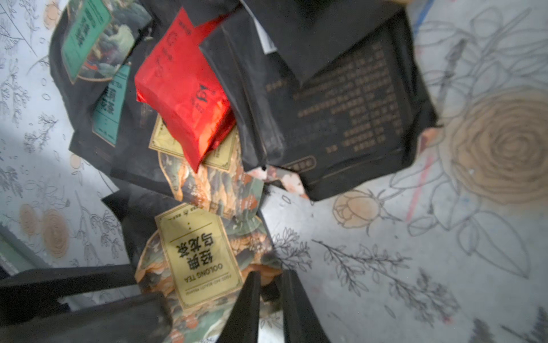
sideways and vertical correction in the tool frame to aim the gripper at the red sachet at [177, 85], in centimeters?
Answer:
The gripper should go 4.2 cm left and 8.2 cm up.
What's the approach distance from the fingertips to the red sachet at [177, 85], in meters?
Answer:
0.029 m or so.
